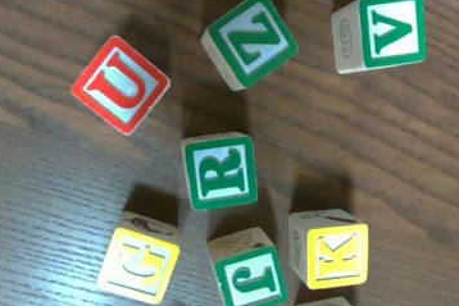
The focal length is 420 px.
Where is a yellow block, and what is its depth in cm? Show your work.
Pixel: (141, 257)
Edges: (106, 256), (169, 277)
Apparent size = sqrt((169 - 106)**2 + (277 - 256)**2) = 66 px
Actual size ~ 2.9 cm
Distance = focal length * actual size / apparent size = 420 * 2.9 / 66 = 18.5 cm
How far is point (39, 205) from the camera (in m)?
0.203
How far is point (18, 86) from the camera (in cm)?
19.3
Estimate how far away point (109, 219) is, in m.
0.209
